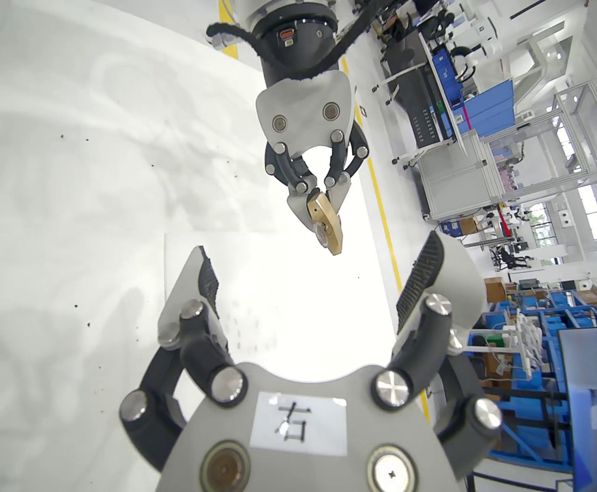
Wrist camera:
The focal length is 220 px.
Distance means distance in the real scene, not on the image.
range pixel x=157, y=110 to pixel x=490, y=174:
324 cm
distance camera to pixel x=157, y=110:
26 cm
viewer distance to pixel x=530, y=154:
236 cm
